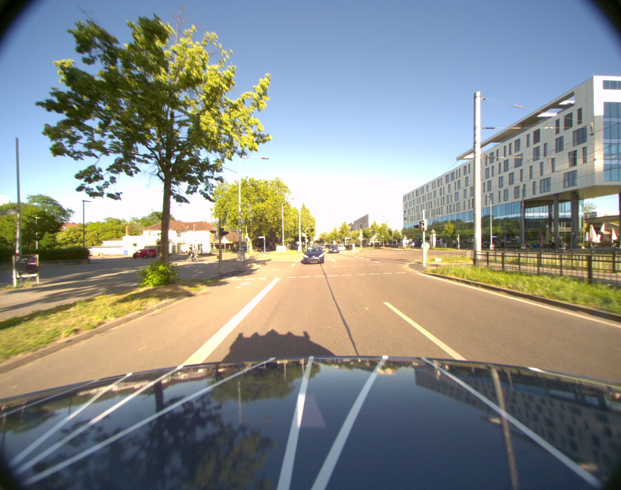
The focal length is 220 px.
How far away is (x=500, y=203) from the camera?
53.4 metres

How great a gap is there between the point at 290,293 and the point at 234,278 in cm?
581

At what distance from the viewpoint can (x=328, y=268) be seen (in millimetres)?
15009

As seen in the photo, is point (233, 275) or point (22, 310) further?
point (233, 275)

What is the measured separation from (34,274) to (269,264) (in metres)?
13.5

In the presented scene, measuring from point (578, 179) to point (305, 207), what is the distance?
51.1m

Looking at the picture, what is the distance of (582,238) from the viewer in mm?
48318

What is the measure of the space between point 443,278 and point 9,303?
15184 millimetres

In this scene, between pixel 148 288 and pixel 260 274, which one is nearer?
pixel 148 288

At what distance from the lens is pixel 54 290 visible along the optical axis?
870cm

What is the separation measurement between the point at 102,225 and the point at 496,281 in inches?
4310

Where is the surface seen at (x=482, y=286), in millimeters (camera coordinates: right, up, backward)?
(5666, -1289, -7247)

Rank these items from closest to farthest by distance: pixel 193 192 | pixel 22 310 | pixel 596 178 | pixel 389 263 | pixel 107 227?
pixel 22 310 → pixel 193 192 → pixel 389 263 → pixel 596 178 → pixel 107 227

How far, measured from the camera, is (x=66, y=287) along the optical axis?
30.1 feet

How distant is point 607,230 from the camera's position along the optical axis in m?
54.8

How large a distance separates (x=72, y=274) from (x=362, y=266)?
18.9 metres

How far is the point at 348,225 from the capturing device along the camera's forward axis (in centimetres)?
6412

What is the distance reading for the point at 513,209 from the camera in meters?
50.3

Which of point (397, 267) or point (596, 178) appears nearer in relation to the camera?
point (397, 267)

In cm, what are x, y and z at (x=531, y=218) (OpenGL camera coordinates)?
(4837, 629, -4808)

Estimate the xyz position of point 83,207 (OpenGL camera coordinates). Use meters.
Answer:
(-22.83, 4.00, -21.76)

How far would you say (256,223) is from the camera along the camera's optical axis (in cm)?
4822

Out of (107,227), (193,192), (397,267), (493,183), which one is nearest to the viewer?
(193,192)
